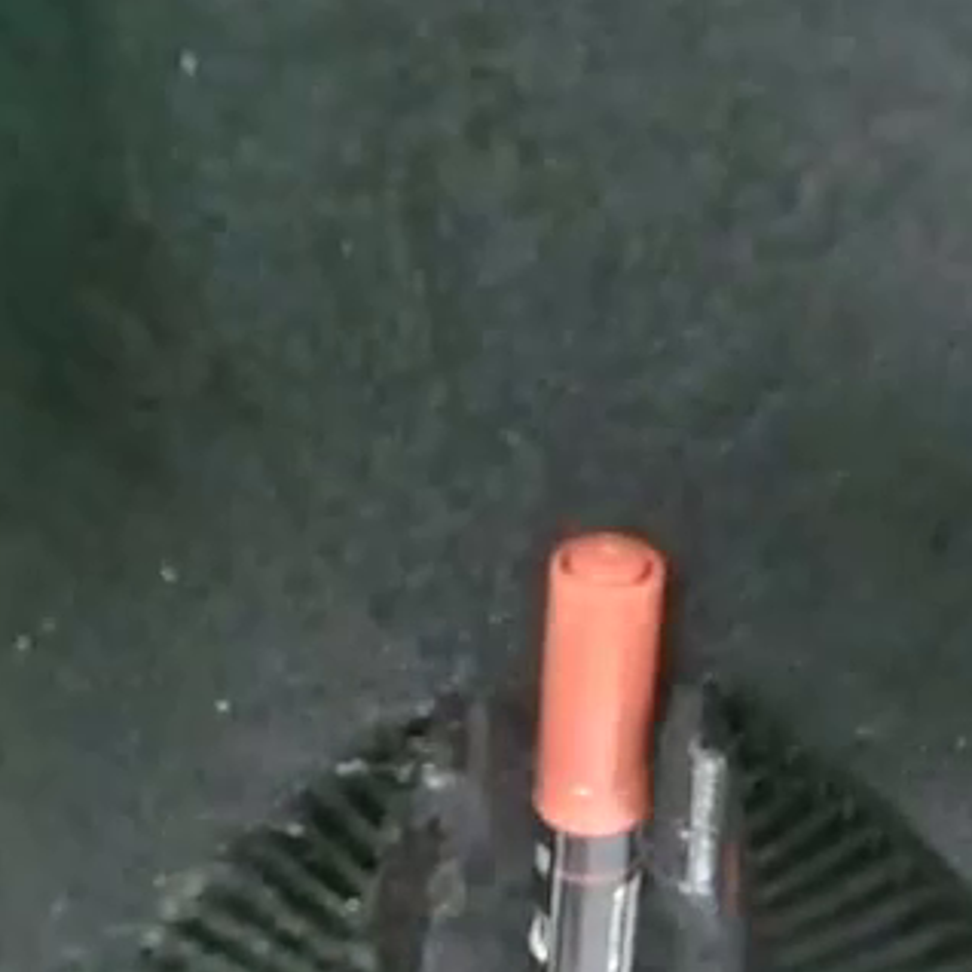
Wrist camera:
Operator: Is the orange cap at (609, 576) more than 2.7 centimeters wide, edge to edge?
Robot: No
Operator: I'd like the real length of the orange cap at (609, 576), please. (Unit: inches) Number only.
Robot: 1.2
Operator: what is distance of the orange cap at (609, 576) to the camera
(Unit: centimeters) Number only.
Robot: 13.4
